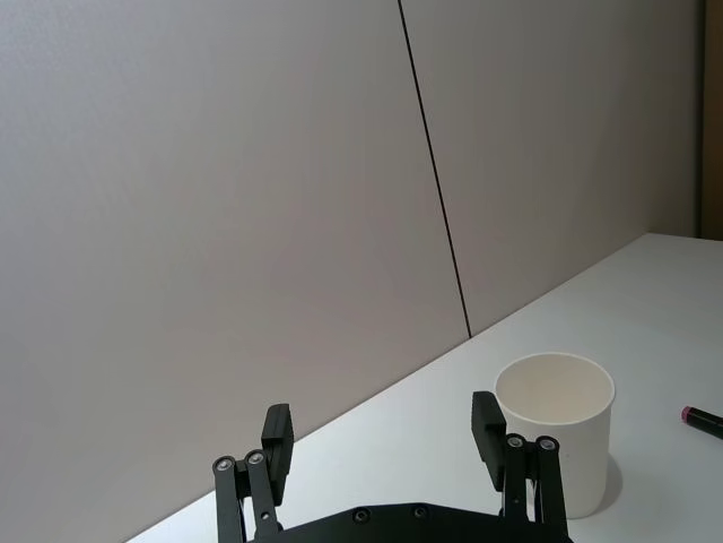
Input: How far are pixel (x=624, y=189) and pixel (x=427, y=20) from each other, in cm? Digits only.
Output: 45.4
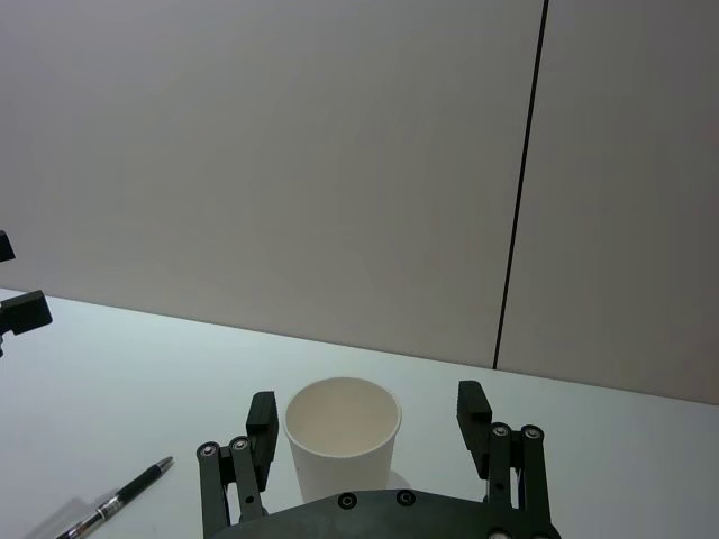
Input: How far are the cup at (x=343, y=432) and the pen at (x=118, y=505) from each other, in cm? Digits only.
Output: 20.8
